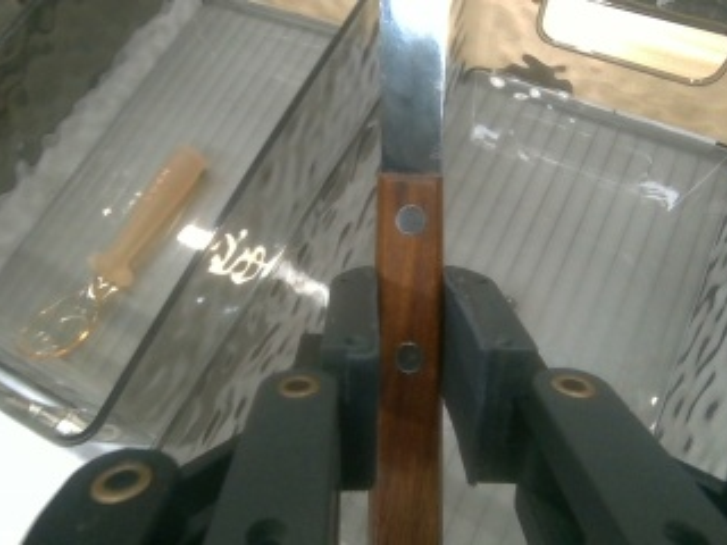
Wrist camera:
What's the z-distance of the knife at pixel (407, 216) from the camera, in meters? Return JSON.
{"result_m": 0.082}
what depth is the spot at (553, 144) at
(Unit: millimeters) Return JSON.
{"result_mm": 257}
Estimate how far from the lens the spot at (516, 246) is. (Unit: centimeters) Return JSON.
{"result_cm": 23.9}
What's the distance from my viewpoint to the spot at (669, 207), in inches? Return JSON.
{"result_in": 9.3}
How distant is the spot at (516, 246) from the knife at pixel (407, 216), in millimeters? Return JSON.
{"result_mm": 171}
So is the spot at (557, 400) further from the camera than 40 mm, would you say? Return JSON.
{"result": true}
